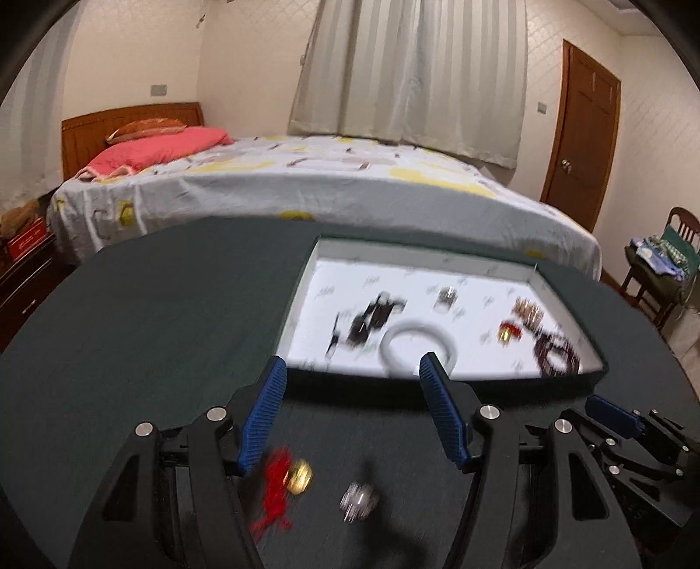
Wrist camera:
Question: Checking: how far is the surface at 432,343 from my camera right now? Tell me briefly.
Answer: Depth: 24.7 cm.

Question: Say the depth of the surface at 502,374. Tell me briefly.
Answer: The camera is 21.7 cm from the surface at 502,374.

Question: Let me know the depth of the surface at 442,141. Tell me briefly.
Answer: Approximately 158.2 cm.

Question: How far into the scene is the surface at 312,283, counting from the camera? Tell me briefly.
Answer: About 30.9 cm.

